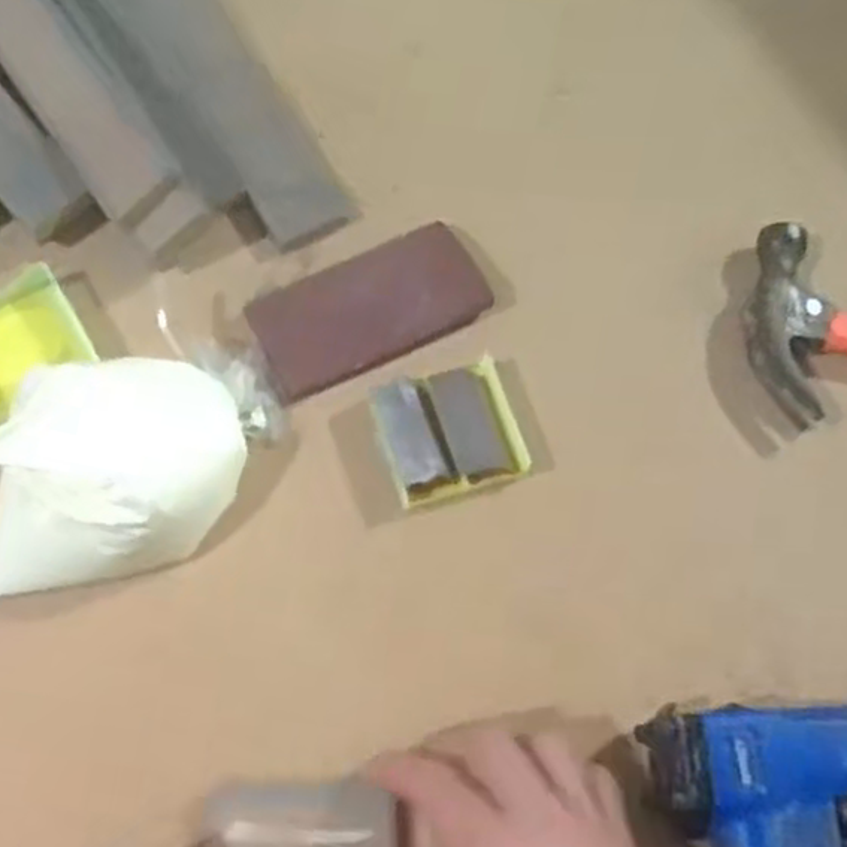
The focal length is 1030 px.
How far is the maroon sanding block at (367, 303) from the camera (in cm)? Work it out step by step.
Edges: (261, 359), (480, 265)
Actual size ≈ 12.0 cm
Size in the image = √((480 - 261)² + (359 - 265)²) = 238 px
Distance = focal length × actual size / size in the image = 1030 × 12.0 / 238 = 51.9 cm
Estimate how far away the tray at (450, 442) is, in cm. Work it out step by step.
Edges: (381, 451), (514, 411)
Actual size ≈ 6.7 cm
Size in the image = √((514 - 381)² + (451 - 411)²) = 139 px
Distance = focal length × actual size / size in the image = 1030 × 6.7 / 139 = 49.6 cm
